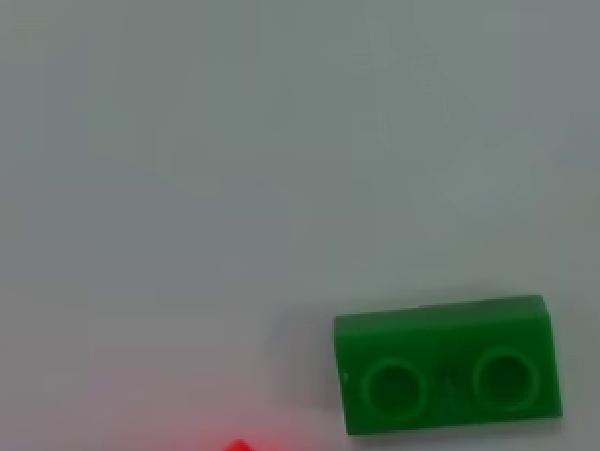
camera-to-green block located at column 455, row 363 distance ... 7.1 inches.
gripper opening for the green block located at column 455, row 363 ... 0.7 inches.
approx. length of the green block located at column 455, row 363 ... 1.2 inches.
